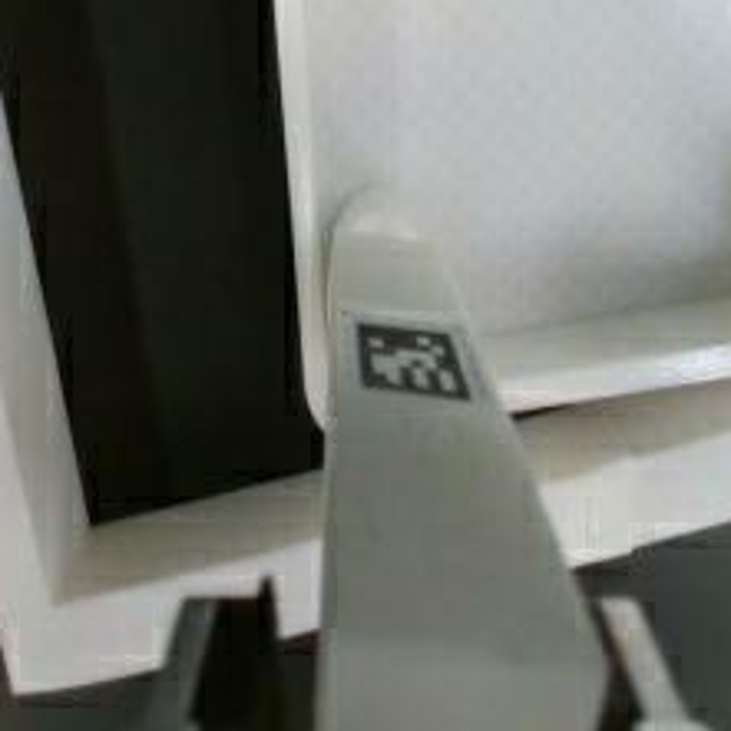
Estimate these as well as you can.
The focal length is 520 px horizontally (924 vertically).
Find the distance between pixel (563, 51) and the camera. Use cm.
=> 17.9 cm
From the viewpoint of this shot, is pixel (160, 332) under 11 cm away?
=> no
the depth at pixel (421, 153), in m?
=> 0.185 m
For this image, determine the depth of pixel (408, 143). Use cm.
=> 18.4 cm
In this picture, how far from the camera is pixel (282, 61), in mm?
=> 177 mm
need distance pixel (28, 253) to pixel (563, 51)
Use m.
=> 0.193 m
